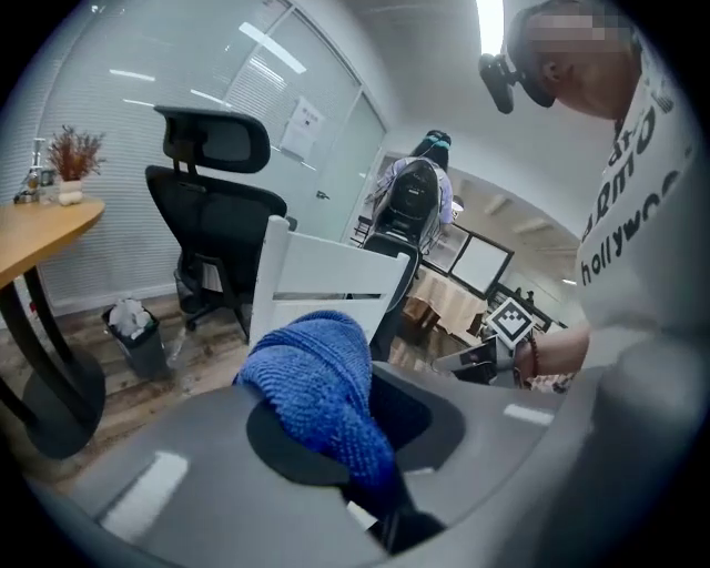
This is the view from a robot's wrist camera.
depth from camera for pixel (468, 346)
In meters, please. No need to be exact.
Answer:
2.0 metres
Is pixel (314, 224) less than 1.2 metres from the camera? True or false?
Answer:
False
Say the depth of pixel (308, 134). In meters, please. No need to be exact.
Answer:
1.2 metres
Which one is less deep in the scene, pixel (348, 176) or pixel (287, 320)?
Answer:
Pixel (287, 320)
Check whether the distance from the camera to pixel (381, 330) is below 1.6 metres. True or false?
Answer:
True
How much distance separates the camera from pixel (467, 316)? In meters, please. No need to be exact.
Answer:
1.2 metres
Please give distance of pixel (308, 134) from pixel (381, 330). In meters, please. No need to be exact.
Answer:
1.8 metres
